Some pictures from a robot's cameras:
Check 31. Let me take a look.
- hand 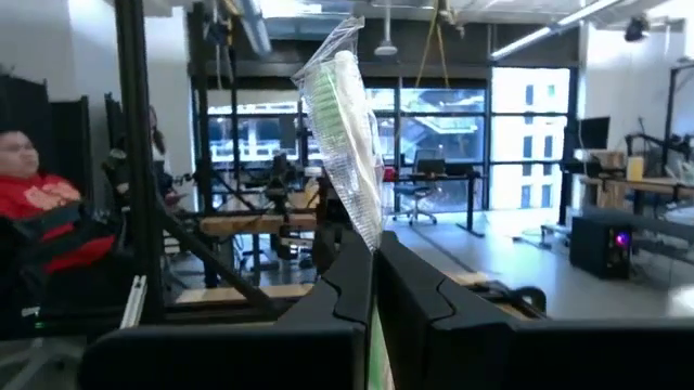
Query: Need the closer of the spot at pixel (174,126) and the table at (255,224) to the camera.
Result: The table at (255,224).
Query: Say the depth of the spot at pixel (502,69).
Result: 4.71 m.
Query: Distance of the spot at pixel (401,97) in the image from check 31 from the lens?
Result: 4.72 m.
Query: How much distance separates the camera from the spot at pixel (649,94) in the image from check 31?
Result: 4.06 m.
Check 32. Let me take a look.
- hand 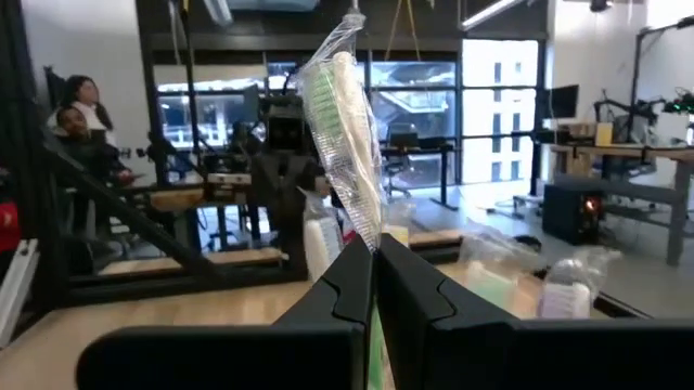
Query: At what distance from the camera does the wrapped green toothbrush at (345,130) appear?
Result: 0.11 m.
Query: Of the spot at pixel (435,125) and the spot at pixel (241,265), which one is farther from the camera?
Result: The spot at pixel (435,125).
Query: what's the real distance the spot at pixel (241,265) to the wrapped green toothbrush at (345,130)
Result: 0.53 m.
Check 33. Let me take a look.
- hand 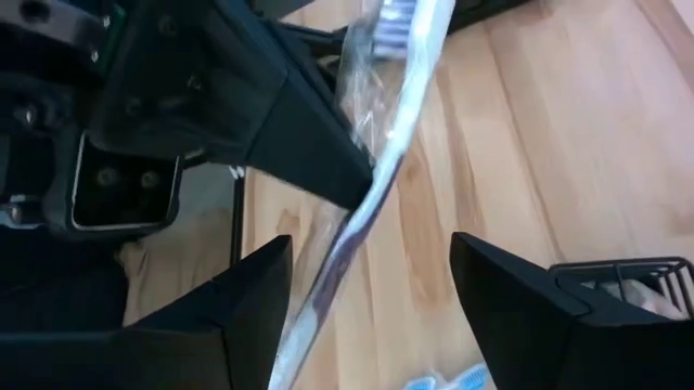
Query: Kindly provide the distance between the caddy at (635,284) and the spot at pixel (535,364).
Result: 0.28 m.
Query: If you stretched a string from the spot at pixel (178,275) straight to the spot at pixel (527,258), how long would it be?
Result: 0.68 m.
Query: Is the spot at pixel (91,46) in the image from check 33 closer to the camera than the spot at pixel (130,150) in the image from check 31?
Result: Yes.
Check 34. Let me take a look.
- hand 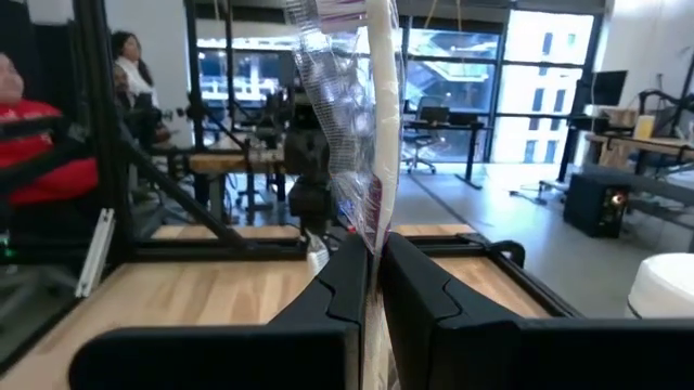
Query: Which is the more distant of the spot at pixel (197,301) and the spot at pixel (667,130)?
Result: The spot at pixel (667,130).
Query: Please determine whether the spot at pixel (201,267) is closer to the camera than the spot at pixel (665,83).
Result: Yes.
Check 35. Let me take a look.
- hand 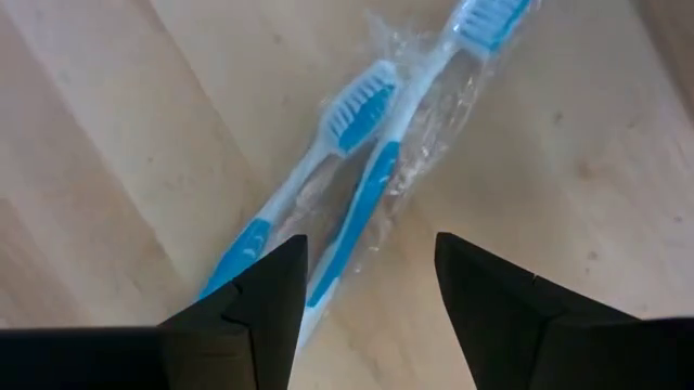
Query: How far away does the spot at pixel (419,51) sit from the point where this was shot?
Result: 0.11 m.
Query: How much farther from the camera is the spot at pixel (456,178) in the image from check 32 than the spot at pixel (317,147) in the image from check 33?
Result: 4.82 m.
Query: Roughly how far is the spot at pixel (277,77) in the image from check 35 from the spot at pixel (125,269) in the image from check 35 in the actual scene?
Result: 0.09 m.
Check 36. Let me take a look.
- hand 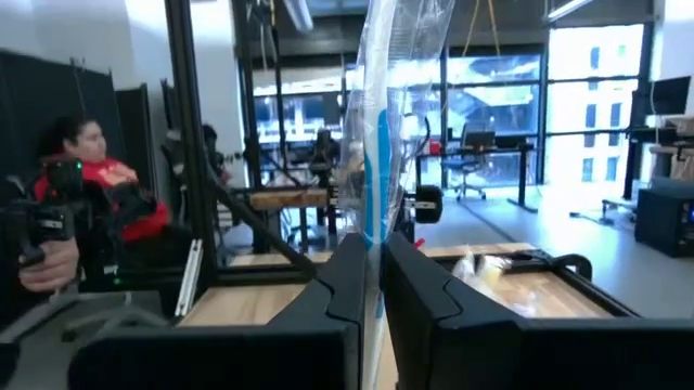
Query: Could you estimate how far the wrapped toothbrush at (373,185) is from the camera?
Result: 0.10 m.
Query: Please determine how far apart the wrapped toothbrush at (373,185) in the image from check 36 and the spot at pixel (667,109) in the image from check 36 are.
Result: 4.37 m.
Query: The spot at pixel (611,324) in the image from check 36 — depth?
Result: 0.04 m.
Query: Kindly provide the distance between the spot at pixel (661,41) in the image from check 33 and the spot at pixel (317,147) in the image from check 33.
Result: 0.41 m.
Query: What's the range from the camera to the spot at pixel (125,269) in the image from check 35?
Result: 0.13 m.
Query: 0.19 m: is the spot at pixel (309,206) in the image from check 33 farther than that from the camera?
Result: Yes.
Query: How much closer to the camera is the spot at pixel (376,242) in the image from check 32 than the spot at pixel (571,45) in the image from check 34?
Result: 4.38 m.
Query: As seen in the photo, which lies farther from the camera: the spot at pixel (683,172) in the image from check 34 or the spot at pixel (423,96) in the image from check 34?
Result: The spot at pixel (423,96) in the image from check 34.
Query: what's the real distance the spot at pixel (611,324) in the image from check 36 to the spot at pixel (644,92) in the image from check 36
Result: 4.52 m.
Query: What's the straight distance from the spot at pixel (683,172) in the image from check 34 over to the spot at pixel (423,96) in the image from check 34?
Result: 2.74 m.
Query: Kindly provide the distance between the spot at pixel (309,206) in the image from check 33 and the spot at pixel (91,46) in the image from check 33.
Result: 0.38 m.
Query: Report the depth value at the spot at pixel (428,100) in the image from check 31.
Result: 4.74 m.
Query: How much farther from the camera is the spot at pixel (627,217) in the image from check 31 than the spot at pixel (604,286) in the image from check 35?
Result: 2.84 m.
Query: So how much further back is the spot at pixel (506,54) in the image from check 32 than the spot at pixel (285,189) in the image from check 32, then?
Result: 4.35 m.
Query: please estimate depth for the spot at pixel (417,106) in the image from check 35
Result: 0.12 m.
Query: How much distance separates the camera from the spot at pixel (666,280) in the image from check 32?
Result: 2.23 m.
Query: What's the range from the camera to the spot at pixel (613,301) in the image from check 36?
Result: 0.57 m.
